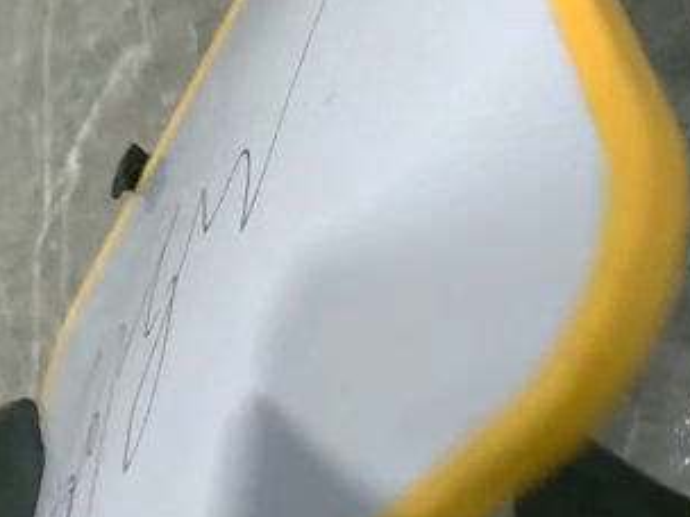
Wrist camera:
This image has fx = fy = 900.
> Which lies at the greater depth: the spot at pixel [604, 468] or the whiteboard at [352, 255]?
the whiteboard at [352, 255]
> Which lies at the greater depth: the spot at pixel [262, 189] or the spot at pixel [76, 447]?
the spot at pixel [76, 447]
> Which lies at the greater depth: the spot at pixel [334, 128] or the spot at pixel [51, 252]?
the spot at pixel [51, 252]
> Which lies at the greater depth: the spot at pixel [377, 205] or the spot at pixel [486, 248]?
the spot at pixel [377, 205]
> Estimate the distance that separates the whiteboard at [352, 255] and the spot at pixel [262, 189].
about 7.2 cm
